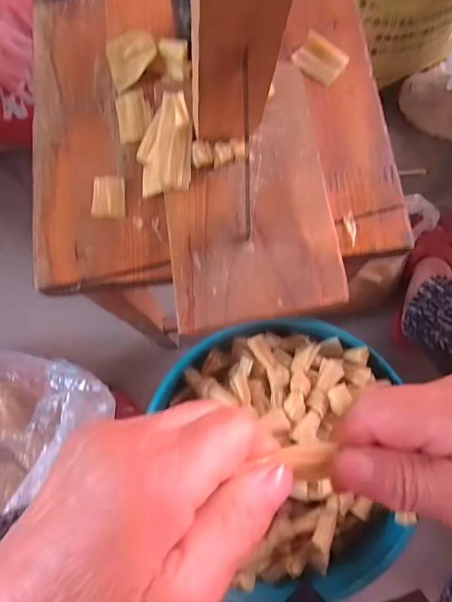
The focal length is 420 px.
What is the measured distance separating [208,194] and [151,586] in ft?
0.677

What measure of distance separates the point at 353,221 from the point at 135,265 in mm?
141

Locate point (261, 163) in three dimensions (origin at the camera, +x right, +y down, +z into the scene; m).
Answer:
(0.023, -0.087, 0.269)

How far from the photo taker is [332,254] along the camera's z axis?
25.4 centimetres

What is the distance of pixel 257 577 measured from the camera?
0.404m

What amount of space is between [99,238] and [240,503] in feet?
0.604

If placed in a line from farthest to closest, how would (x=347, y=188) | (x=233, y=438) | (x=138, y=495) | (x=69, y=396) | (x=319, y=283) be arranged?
(x=69, y=396), (x=347, y=188), (x=319, y=283), (x=233, y=438), (x=138, y=495)

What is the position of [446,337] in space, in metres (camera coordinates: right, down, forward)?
(0.264, 0.043, 0.507)

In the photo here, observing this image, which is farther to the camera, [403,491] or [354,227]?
[354,227]

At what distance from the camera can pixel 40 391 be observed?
0.554 m

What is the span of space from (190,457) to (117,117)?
24.0cm

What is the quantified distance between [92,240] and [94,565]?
191 millimetres

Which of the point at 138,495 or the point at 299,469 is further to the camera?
the point at 299,469

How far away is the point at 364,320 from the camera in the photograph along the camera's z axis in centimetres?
78.1

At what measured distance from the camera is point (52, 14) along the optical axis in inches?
12.23

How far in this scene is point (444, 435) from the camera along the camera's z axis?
0.505 feet

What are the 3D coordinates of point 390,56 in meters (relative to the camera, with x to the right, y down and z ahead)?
(0.262, -0.389, 0.676)

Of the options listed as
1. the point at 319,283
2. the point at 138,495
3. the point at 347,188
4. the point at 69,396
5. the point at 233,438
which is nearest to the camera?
the point at 138,495

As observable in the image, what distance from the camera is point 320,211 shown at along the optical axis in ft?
0.861

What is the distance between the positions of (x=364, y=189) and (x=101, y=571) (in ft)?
0.819

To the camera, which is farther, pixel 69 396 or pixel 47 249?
pixel 69 396

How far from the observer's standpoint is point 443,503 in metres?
0.151

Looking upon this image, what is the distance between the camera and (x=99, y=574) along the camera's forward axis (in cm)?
12.5
